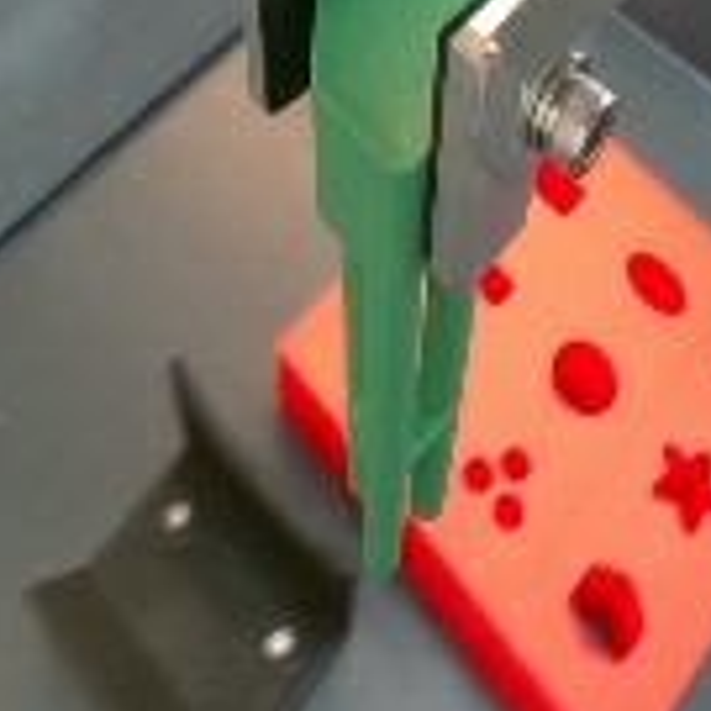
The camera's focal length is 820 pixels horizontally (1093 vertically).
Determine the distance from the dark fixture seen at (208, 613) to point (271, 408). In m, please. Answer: 0.098
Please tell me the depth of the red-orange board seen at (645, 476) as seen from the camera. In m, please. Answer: 0.419
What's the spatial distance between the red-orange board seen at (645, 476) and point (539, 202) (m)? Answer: 0.137
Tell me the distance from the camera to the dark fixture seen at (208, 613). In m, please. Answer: 0.424
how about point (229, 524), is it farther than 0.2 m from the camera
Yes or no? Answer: Yes
